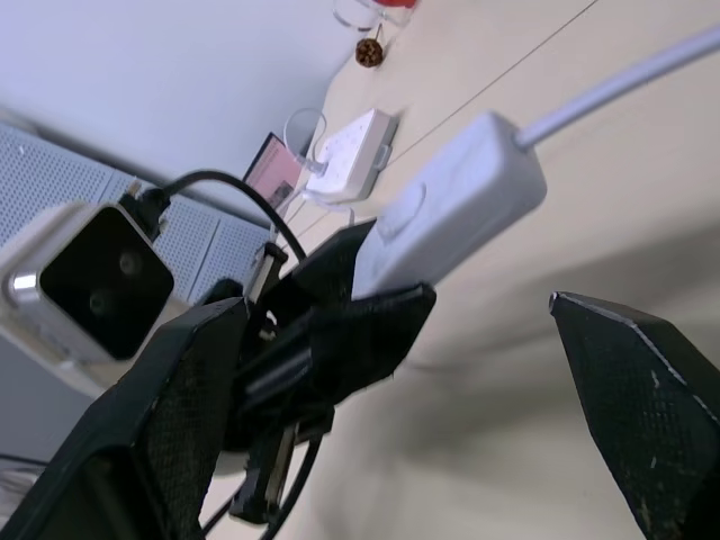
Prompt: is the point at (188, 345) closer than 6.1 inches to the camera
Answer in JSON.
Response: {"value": true}

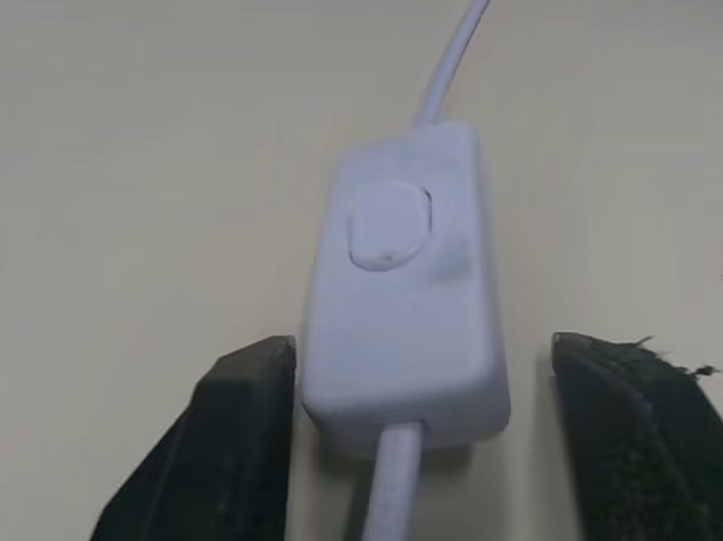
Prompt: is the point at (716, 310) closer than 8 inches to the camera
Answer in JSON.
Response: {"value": true}

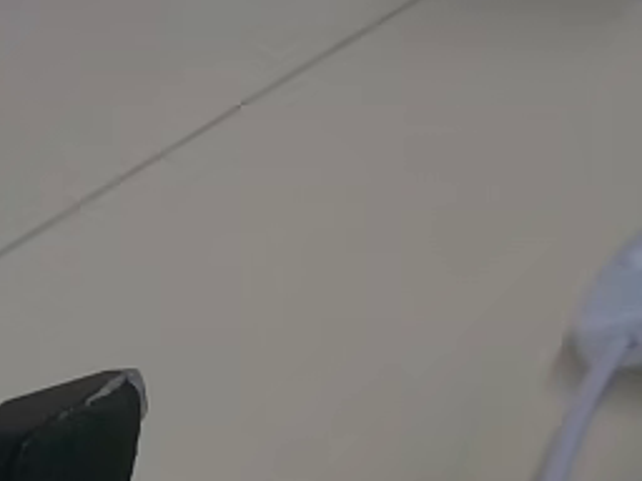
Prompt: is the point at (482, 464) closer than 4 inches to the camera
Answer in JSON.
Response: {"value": false}

